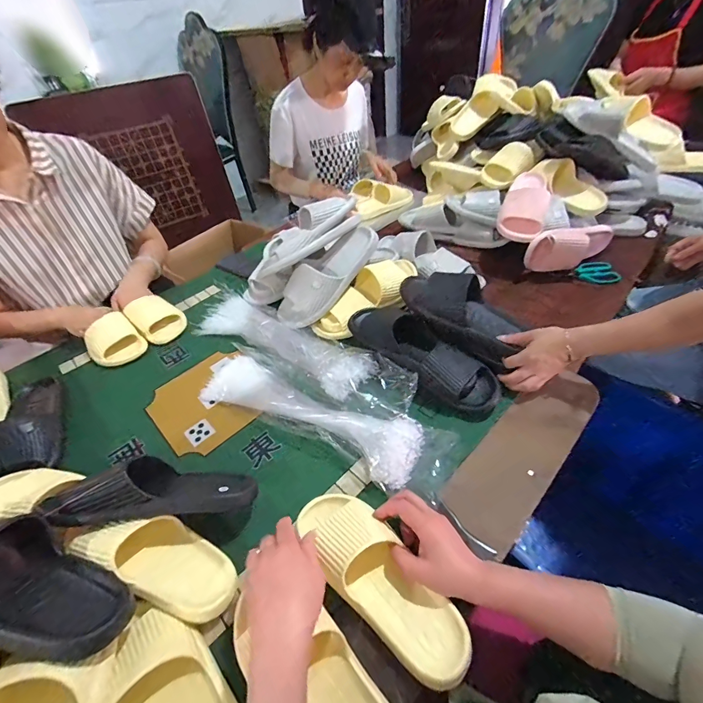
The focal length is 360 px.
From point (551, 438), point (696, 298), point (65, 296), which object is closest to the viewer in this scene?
point (696, 298)

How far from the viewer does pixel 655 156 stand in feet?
3.910

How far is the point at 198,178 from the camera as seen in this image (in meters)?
2.346

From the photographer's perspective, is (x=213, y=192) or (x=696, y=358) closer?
(x=696, y=358)

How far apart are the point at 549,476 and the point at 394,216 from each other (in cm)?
95.5

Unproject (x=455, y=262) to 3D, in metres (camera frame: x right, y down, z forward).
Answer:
(0.263, -0.225, 0.909)

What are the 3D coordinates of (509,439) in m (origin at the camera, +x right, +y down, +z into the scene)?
(0.283, 0.156, 0.644)

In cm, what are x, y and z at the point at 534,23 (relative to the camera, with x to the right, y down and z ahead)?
(82.5, -147.6, 162.3)

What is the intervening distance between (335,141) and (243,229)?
20.83 inches

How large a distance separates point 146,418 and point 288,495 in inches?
13.44

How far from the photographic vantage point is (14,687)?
1.115ft

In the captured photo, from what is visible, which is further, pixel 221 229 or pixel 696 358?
pixel 221 229

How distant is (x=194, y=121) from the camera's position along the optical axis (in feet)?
7.127

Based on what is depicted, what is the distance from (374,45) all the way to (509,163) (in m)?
0.516

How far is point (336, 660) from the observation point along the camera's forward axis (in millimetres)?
394

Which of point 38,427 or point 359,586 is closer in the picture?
point 359,586

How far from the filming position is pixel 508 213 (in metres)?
0.877

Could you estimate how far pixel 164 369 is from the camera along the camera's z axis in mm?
798

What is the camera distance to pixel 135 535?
45.2 centimetres

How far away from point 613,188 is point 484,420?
1008 mm

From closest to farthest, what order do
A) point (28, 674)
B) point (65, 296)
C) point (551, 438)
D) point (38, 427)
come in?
point (28, 674), point (551, 438), point (38, 427), point (65, 296)

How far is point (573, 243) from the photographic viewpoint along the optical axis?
847 mm

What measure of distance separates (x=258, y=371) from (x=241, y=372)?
0.037 m
